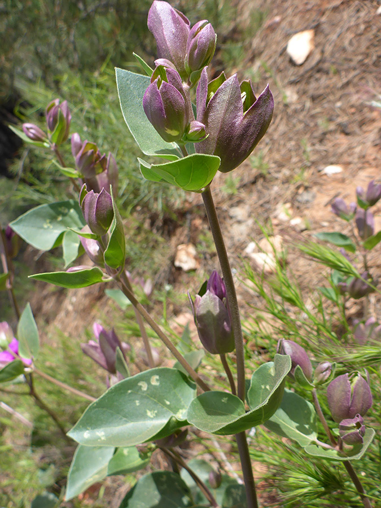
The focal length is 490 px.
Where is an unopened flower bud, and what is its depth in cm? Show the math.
Pixel: (213, 318)
Edge pixels: (211, 274), (218, 354)
Span in pixels = √((218 − 211)² + (354 − 274)²) = 80 px
Real span ≈ 3.2 cm
Depth = focal length × real span / span in pixels = 490 × 3.2 / 80 = 19.6 cm
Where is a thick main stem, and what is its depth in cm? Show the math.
Pixel: (229, 289)
Edge pixels: (209, 188), (244, 398)
Span in pixels = √((244 − 209)² + (398 − 188)²) = 213 px
Real span ≈ 7.9 cm
Depth = focal length × real span / span in pixels = 490 × 7.9 / 213 = 18.2 cm
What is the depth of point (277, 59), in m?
0.65
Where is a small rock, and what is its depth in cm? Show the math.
Pixel: (301, 46)
Edge pixels: (293, 61), (309, 30)
Span in pixels = √((309 − 293)² + (61 − 30)²) = 35 px
Real span ≈ 4.5 cm
Depth = focal length × real span / span in pixels = 490 × 4.5 / 35 = 63.0 cm
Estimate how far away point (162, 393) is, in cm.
20.2
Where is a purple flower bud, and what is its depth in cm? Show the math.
Pixel: (231, 118)
Edge pixels: (230, 77), (233, 167)
Span in pixels = √((233 − 230)² + (167 − 77)²) = 90 px
Real span ≈ 3.0 cm
Depth = focal length × real span / span in pixels = 490 × 3.0 / 90 = 16.3 cm
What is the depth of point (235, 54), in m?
0.72
